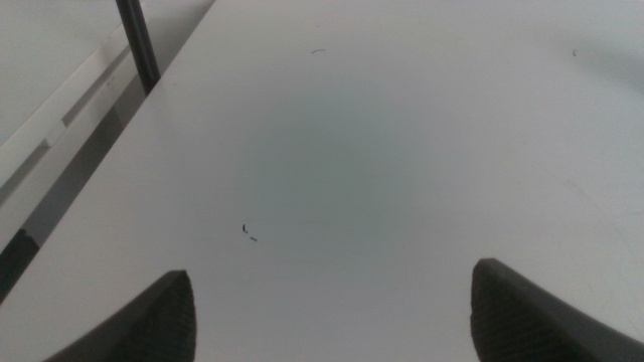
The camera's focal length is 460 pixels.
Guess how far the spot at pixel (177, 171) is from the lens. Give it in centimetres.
It's about 33.4 centimetres away.
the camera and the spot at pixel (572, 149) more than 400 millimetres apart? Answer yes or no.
no
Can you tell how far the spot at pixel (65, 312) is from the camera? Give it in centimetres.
Looks like 24.7 centimetres.
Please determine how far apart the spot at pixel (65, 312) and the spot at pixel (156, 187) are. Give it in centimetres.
Roughly 10.2 centimetres.
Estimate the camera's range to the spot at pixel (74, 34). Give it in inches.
I'd say 19.5 inches.
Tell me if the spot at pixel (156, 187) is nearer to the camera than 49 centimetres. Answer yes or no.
yes
